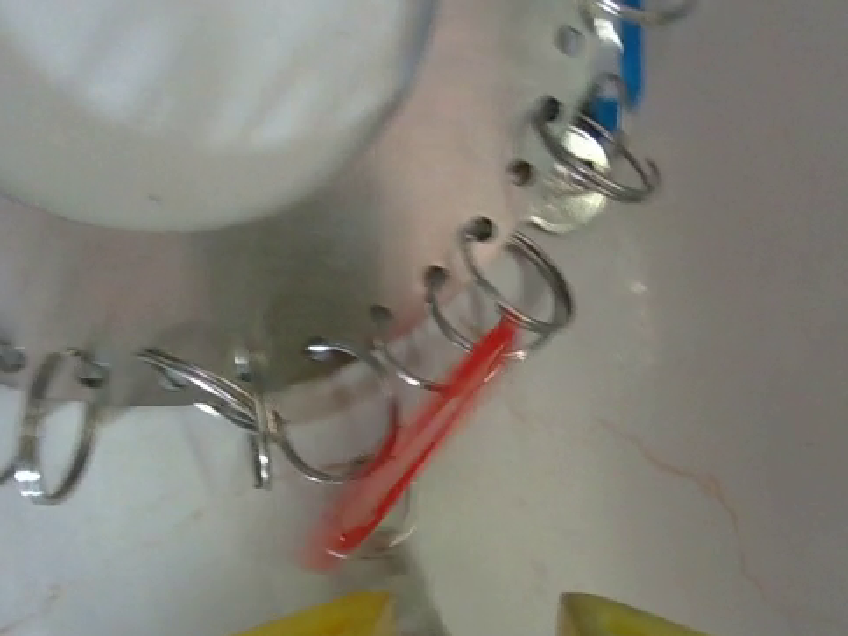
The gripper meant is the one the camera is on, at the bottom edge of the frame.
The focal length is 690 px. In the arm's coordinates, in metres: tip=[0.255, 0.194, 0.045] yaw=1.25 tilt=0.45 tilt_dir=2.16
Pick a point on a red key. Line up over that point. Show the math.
Red key: pixel (428, 423)
Where the gripper would land: (427, 542)
Error right in the picture ≈ 0.000 m
Error up in the picture ≈ 0.023 m
Picture right, in the arm's axes = (cos(yaw), sin(yaw)) = (cos(1.25), sin(1.25)) = (0.315, 0.949)
Picture up, in the arm's axes = (-sin(yaw), cos(yaw)) = (-0.949, 0.315)
Move = error right * picture right + error up * picture up = 0.000 * (0.315, 0.949) + 0.023 * (-0.949, 0.315) = (-0.022, 0.007) m
New position = tip + move = (0.255, 0.194) + (-0.022, 0.007) = (0.233, 0.201) m
Distance to move = sqrt((-0.022)^2 + 0.007^2) = 0.023 m
Lined up before moving (within 0.02 m)? 0.023 >= 0.02, so no
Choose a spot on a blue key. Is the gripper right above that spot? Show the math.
Blue key: pixel (621, 39)
Where the gripper would land: (427, 542)
Error right in the picture ≈ 0.035 m
Error up in the picture ≈ 0.091 m
Picture right, in the arm's axes = (cos(yaw), sin(yaw)) = (cos(1.25), sin(1.25)) = (0.315, 0.949)
Picture up, in the arm's axes = (-sin(yaw), cos(yaw)) = (-0.949, 0.315)
Move = error right * picture right + error up * picture up = 0.035 * (0.315, 0.949) + 0.091 * (-0.949, 0.315) = (-0.075, 0.062) m
New position = tip + move = (0.255, 0.194) + (-0.075, 0.062) = (0.180, 0.256) m
Distance to move = sqrt((-0.075)^2 + 0.062^2) = 0.097 m
Lined up (within 0.02 m)? 0.097 >= 0.02, so no
